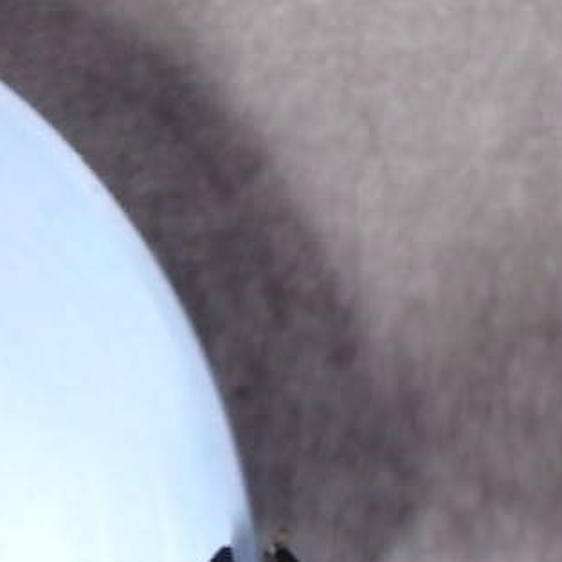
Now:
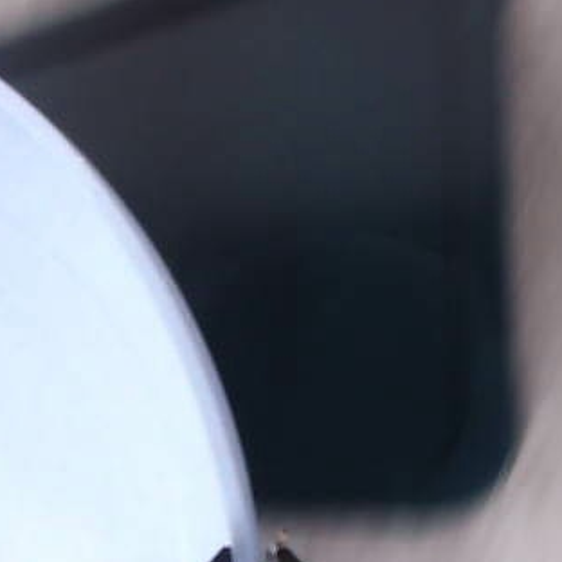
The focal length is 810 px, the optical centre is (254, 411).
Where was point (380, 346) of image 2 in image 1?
out of view
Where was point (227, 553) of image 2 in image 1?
on the gripper
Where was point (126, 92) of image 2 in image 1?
out of view
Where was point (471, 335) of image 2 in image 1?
out of view
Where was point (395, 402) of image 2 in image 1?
out of view
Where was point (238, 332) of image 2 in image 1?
out of view
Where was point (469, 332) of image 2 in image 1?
out of view
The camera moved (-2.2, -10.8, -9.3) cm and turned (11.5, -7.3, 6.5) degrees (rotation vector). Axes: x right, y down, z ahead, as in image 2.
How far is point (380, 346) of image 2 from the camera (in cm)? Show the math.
Same point in image 1: out of view, so can't triangulate
Estimated depth ~ 22.5 cm
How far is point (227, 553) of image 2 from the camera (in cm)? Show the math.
Same point in image 1: it moves with the camera, so can't triangulate
Estimated depth ~ 12.5 cm
